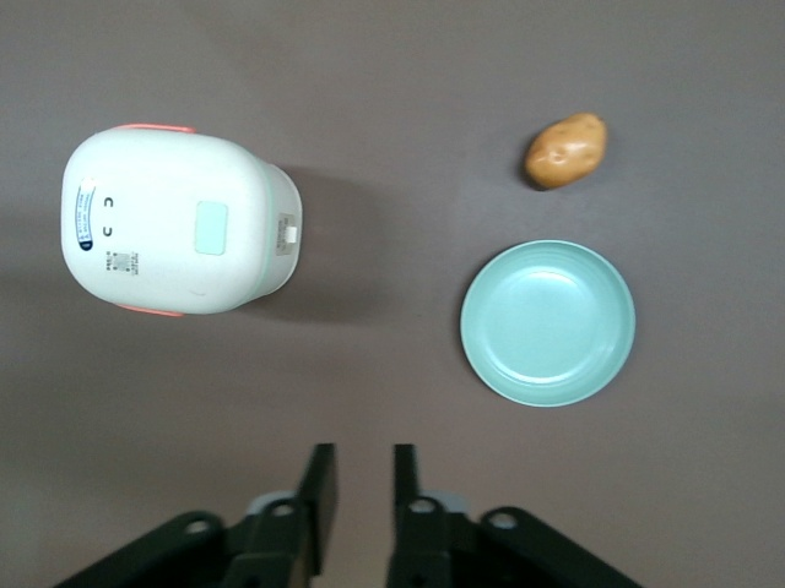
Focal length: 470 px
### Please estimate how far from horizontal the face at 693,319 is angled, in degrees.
0

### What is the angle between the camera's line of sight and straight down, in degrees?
8

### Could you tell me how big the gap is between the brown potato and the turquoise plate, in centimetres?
6.0

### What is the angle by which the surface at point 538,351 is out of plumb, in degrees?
89

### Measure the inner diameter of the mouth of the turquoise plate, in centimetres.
18.5

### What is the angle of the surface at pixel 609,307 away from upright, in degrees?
69

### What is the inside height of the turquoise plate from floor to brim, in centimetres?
1.6

